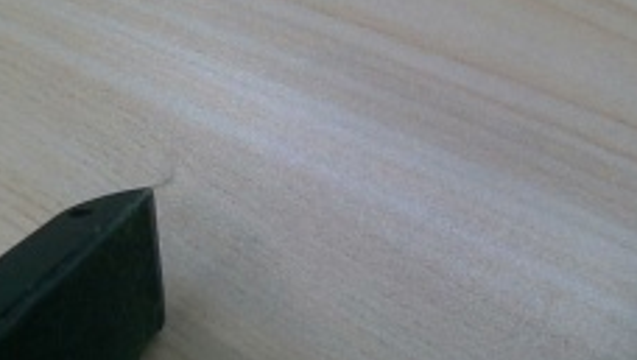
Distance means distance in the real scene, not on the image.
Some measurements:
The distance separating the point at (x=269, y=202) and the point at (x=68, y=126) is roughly 4.2 cm.
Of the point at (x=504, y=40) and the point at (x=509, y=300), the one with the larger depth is the point at (x=504, y=40).
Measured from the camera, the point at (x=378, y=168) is 11.0 cm away.
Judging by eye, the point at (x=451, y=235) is 10.2 cm from the camera.
